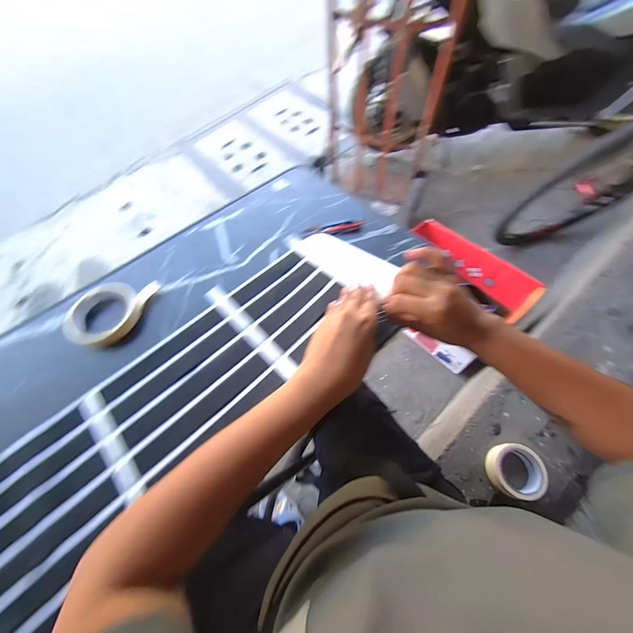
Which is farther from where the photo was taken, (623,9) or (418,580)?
(623,9)

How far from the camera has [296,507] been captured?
0.846 meters

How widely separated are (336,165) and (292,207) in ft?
3.857

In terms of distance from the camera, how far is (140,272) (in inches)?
17.25

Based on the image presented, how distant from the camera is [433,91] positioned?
104.5 cm

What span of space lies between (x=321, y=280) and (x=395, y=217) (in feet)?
4.101

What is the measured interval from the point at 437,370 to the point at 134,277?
99.8 cm

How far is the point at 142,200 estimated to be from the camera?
63.84 inches

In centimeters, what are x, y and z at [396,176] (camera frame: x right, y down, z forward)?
(41.0, -71.7, 143.1)

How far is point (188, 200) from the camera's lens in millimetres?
1688

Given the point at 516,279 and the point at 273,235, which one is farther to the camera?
the point at 516,279

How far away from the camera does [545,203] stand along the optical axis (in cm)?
109.9

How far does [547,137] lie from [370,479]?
82.34 inches

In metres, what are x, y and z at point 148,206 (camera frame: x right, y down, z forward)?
(-0.986, -0.646, 1.631)

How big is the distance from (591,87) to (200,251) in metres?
2.028

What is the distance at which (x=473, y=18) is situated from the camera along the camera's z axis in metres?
1.062

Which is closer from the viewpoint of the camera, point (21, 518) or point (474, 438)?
point (21, 518)

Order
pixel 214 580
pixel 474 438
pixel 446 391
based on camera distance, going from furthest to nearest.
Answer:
1. pixel 446 391
2. pixel 474 438
3. pixel 214 580

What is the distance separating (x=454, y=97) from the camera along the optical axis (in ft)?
4.319

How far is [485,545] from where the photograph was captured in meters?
0.199

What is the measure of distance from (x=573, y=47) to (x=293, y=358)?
1.927m

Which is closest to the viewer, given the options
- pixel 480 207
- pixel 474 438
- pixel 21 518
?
pixel 21 518

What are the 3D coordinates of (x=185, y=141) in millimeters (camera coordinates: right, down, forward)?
(-840, -1120, 1781)
